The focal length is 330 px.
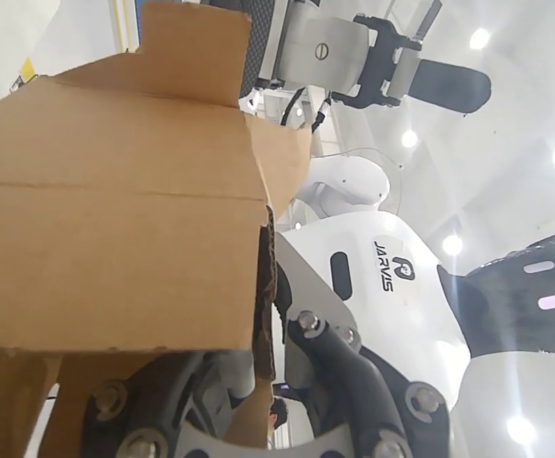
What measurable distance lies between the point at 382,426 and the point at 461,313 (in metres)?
0.486

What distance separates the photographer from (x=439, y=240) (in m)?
4.871

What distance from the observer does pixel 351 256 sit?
424mm

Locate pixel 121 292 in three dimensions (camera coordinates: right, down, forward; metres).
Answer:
(-0.030, 0.012, 0.061)

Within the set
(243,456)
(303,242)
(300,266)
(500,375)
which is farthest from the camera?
(500,375)

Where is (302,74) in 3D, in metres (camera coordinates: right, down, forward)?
(0.015, -0.088, 0.187)

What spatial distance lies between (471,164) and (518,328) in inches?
192.31

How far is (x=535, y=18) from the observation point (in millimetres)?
3725

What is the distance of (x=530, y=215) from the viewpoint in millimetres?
3929

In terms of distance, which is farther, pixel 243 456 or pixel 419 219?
pixel 419 219

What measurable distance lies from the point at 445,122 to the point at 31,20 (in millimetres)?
5417

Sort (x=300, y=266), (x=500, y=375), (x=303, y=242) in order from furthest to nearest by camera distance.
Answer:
(x=500, y=375)
(x=303, y=242)
(x=300, y=266)

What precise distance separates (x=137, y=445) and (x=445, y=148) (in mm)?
5628

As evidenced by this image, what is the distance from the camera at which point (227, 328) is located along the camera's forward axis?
6.0 cm

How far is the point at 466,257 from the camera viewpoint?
4543mm

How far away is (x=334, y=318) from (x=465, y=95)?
0.146 metres

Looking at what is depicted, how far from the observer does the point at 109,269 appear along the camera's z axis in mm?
64

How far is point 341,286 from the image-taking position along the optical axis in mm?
407

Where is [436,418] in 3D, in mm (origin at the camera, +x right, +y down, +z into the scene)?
(34, 40, 67)

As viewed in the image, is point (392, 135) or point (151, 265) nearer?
point (151, 265)

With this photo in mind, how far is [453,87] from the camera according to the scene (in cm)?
17.2

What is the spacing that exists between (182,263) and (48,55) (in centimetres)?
216.1

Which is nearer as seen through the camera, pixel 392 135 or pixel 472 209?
pixel 472 209
